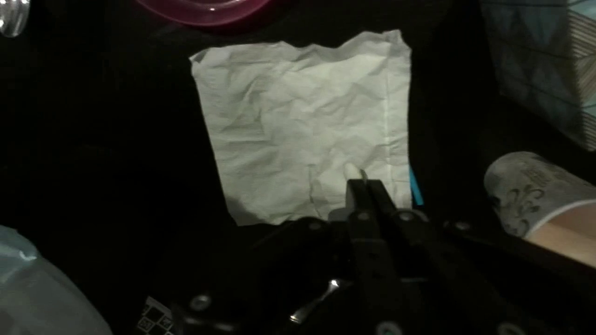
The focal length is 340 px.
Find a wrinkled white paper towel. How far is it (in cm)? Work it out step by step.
Location: (305, 105)
Endpoints: (210, 139), (406, 119)
Apparent size = sqrt((406 - 210)^2 + (139 - 119)^2) = 197 px
Physical size ≈ 19.9 cm
Depth = focal length * physical size / apparent size = 340 * 19.9 / 197 = 34.3 cm
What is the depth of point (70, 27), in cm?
32.7
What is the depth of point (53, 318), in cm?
19.4
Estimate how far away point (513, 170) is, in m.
0.308
